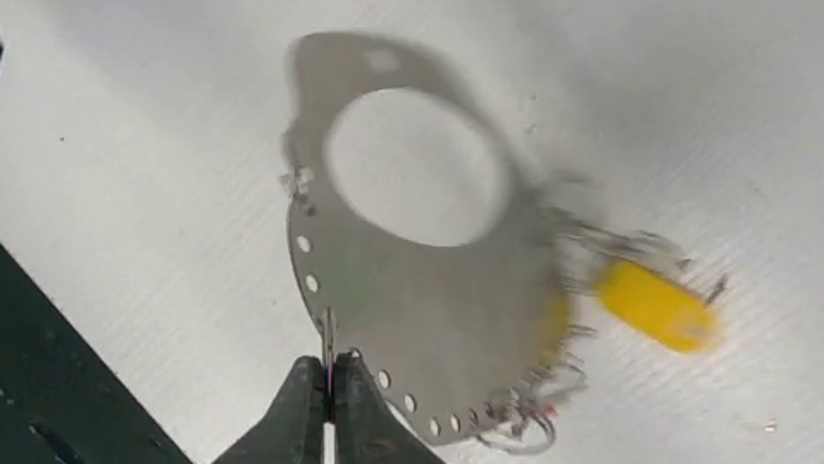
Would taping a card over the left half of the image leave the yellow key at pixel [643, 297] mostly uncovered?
Yes.
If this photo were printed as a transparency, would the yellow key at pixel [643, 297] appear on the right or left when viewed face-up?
Right.
